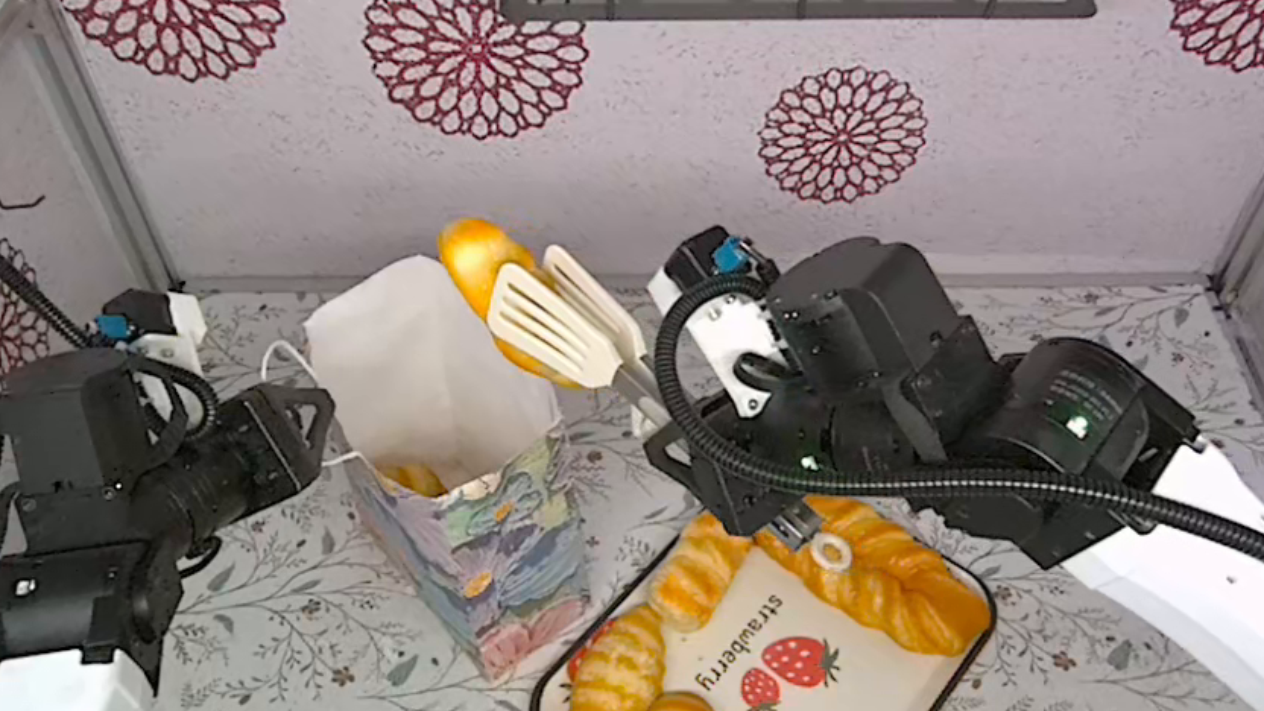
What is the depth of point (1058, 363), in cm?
45.8
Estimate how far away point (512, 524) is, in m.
0.824
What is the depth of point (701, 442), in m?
0.476
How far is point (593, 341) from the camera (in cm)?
64.4
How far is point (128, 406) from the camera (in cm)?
56.8
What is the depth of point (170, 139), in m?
1.134
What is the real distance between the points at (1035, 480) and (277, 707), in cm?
71.6
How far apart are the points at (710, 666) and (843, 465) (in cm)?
47.6
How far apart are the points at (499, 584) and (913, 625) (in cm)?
34.9
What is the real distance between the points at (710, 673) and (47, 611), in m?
0.565
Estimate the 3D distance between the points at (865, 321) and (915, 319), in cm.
2.1
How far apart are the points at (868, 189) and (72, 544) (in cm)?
88.2
